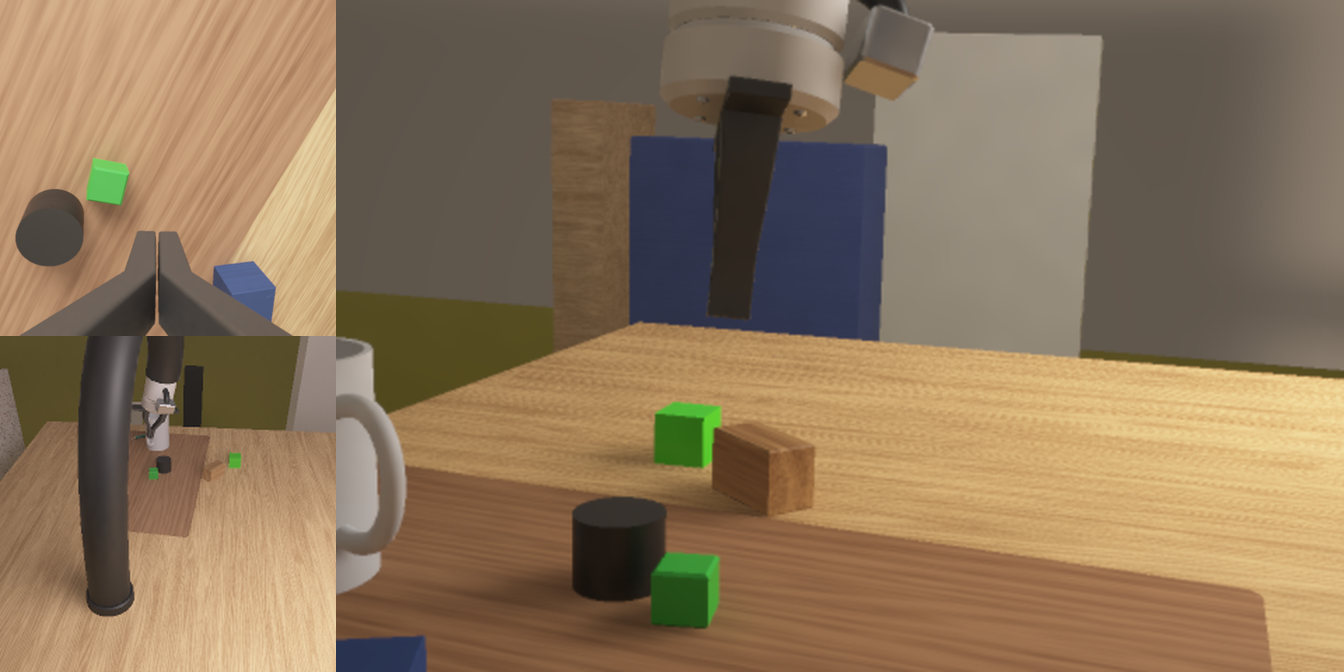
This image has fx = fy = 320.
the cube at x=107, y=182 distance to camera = 20.4 cm
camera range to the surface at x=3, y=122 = 20.0 cm
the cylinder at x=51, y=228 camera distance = 19.4 cm
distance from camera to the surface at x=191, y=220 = 25.5 cm
